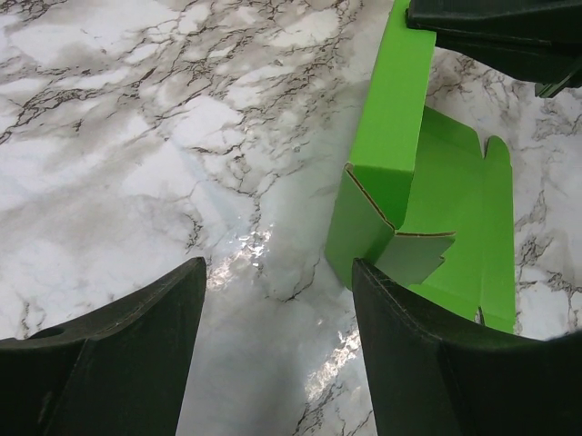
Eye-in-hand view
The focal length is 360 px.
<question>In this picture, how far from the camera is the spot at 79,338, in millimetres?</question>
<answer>68 millimetres</answer>
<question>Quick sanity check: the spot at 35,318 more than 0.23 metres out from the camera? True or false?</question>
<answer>False</answer>
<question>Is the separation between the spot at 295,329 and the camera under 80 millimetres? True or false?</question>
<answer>False</answer>
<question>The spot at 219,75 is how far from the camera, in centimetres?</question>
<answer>22.5 centimetres</answer>
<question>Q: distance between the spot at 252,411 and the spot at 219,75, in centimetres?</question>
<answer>19.2 centimetres</answer>
